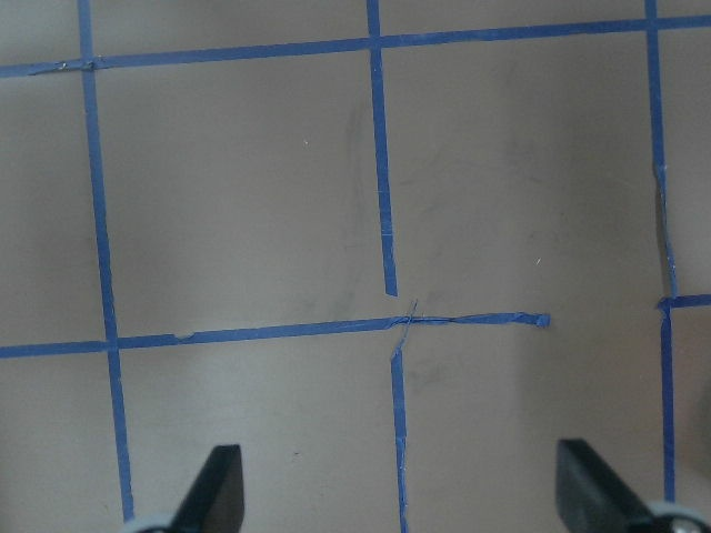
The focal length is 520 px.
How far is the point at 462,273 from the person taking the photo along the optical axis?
1.458 ft

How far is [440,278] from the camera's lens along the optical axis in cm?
44.4

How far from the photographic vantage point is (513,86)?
43.5 centimetres

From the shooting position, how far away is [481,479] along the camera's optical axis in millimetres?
456

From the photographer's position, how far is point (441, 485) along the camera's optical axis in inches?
17.94

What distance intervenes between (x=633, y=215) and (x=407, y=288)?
205 mm

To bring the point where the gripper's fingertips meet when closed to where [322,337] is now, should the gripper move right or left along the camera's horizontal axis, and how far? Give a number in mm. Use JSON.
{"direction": "left", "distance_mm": 42}

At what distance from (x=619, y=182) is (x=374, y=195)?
210mm

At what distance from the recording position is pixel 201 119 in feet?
1.422

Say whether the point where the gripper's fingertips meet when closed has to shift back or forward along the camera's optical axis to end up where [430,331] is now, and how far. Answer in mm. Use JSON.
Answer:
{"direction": "forward", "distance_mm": 287}

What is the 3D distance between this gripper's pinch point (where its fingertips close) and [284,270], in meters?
0.297

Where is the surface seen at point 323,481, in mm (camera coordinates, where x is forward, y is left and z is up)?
(454, 29, -188)

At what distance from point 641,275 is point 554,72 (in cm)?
19.0

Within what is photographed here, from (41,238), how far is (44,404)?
0.145m

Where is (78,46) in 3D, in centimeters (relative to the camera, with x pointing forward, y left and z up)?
(42.8, 23.2, 18.6)

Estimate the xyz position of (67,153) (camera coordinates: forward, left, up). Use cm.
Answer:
(43.4, 24.4, 9.7)

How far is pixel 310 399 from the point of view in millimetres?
450

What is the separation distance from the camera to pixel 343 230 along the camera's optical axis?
17.36 inches

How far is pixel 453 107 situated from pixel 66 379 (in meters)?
0.407

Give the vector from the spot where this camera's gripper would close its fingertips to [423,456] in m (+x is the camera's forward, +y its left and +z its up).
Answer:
(0.294, -0.047, -0.108)

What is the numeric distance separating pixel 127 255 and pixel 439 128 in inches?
11.29

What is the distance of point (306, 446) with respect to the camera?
452mm
